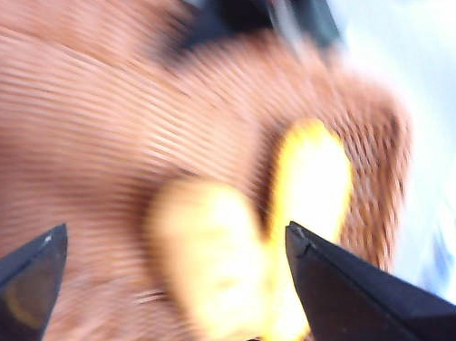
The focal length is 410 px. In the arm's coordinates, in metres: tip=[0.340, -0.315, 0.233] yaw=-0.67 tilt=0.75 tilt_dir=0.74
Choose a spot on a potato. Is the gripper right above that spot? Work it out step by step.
Potato: at (203, 239)
Where the gripper would land: (148, 274)
Error right in the image ~ 0.027 m
Error up in the image ~ 0.015 m
Image right, in the arm's axes = (cos(yaw), sin(yaw)) = (cos(-0.67), sin(-0.67)) = (0.784, -0.621)
Image up, in the arm's axes = (-sin(yaw), cos(yaw)) = (0.621, 0.784)
Move = error right * image right + error up * image up = 0.027 * (0.784, -0.621) + 0.015 * (0.621, 0.784) = (0.030, -0.005) m
Goal = tip + move = (0.340, -0.315) + (0.030, -0.005) = (0.370, -0.320) m
Distance to move = sqrt(0.030**2 + (-0.005)**2) = 0.030 m
Lined up (within 0.02 m)? 0.030 >= 0.02, so no
